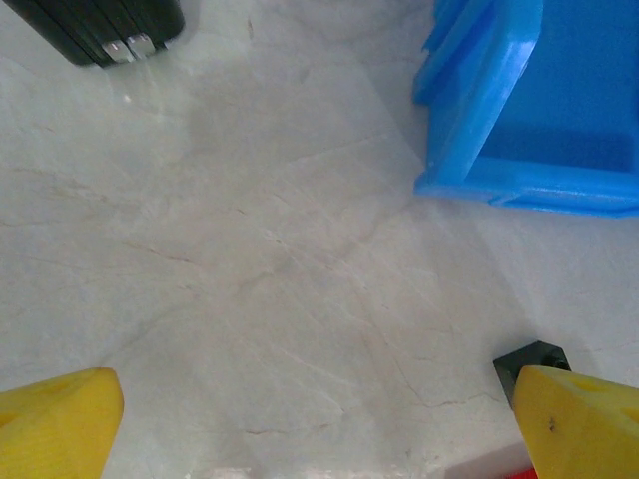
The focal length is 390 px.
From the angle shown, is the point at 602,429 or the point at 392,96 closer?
the point at 602,429

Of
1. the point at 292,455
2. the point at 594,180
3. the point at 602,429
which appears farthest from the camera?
the point at 292,455

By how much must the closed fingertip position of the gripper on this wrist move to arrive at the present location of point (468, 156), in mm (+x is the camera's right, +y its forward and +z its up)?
(62, 66, 70)

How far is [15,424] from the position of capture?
0.213 feet

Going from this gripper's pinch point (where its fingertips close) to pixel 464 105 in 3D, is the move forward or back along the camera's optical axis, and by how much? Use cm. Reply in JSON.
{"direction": "forward", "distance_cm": 5.2}

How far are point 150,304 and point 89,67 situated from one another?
0.141m

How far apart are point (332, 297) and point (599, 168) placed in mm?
176

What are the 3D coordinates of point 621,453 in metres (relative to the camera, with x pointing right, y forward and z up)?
(0.049, 0.063, -0.034)

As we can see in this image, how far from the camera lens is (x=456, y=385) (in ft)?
0.733

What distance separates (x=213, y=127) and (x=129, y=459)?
190 millimetres

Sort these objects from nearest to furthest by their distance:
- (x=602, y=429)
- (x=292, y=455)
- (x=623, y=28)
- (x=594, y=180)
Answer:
(x=602, y=429) < (x=594, y=180) < (x=292, y=455) < (x=623, y=28)

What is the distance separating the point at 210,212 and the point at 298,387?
110 mm

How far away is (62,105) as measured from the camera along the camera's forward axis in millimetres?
221

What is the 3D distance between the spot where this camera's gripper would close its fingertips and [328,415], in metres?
0.141

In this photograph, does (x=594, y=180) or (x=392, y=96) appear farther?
(x=392, y=96)

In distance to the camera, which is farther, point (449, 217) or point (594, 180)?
point (449, 217)

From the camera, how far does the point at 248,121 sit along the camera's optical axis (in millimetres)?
226

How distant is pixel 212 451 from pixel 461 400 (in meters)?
0.143

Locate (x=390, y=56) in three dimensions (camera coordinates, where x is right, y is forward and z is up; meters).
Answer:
(0.046, 0.233, 0.110)

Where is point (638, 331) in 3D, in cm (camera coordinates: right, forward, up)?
(19.3, 23.0, -5.4)

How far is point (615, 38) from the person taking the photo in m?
0.237

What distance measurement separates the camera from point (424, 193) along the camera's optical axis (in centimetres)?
20.3

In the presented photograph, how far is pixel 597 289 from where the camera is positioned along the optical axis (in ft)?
0.757

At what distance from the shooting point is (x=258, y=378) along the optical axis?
21.8cm

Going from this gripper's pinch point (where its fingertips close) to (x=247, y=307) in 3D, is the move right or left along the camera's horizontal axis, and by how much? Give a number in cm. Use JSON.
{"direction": "left", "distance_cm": 3.8}

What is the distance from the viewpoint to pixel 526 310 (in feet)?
0.748

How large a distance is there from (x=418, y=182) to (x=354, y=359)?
0.104 meters
